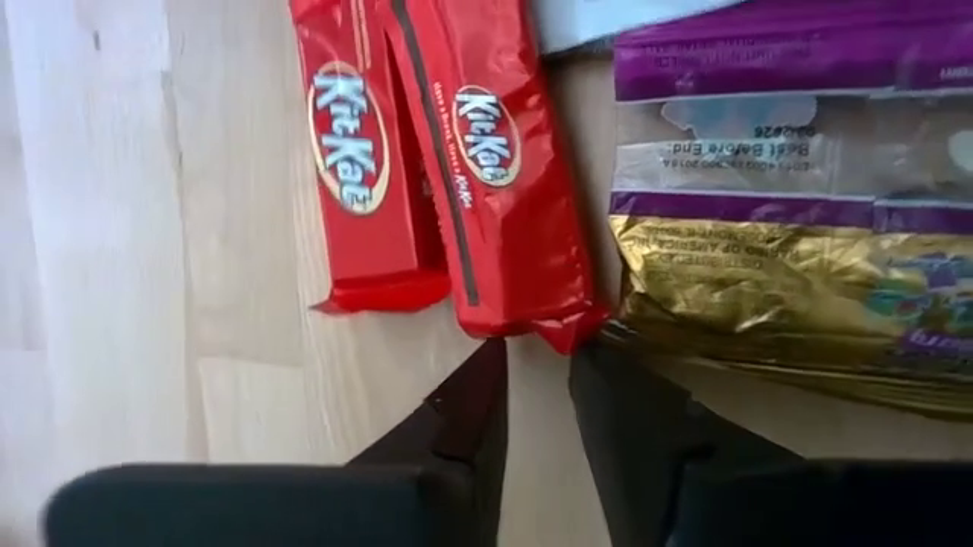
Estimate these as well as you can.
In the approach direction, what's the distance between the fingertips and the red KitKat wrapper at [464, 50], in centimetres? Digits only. 1
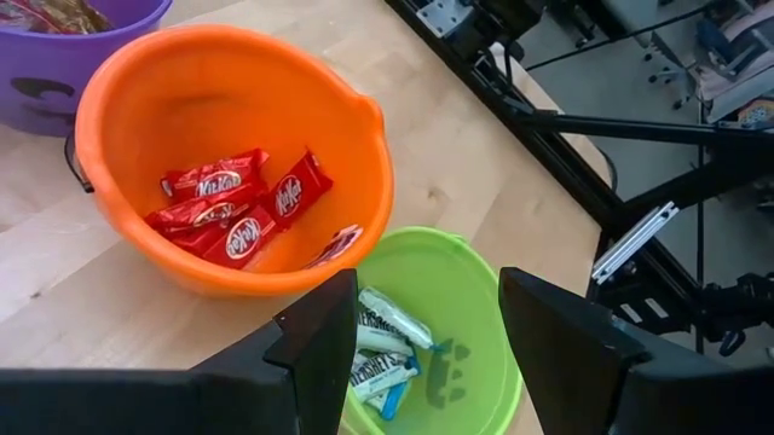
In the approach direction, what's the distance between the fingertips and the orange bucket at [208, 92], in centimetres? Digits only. 18
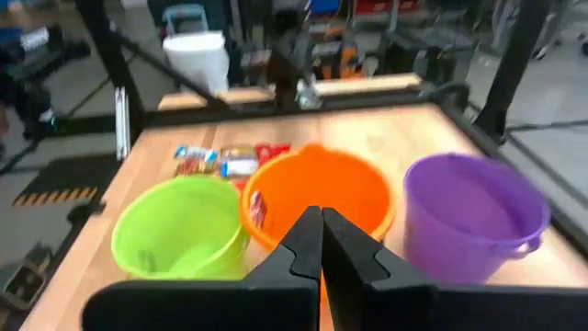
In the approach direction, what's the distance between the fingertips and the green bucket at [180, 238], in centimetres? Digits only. 26
